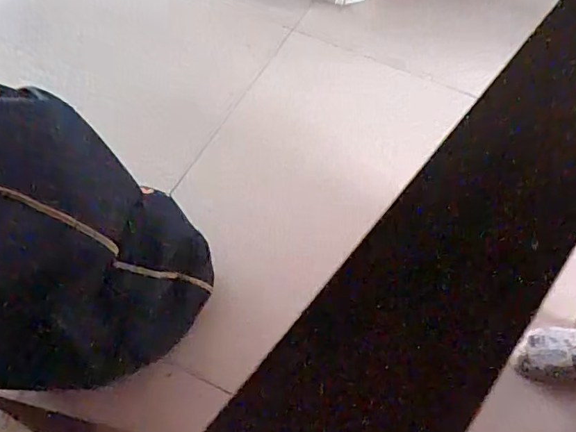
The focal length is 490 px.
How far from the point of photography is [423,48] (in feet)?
4.626

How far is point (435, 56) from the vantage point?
1.448m

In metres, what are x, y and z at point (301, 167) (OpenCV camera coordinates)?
(0.044, -0.130, 1.353)

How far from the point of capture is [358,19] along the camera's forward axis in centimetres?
123.2

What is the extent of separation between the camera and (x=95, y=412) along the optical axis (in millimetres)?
811

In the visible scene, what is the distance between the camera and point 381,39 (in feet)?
4.290

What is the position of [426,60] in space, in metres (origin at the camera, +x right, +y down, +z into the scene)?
(0.411, -0.456, 1.435)

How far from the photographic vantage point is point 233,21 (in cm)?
131.1

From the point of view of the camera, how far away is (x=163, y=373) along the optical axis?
2.819 ft

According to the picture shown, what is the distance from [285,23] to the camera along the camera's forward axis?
1180mm

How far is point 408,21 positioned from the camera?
133.8cm

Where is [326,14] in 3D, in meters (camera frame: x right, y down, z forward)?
(0.096, -0.470, 1.184)

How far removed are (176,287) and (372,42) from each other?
876 mm
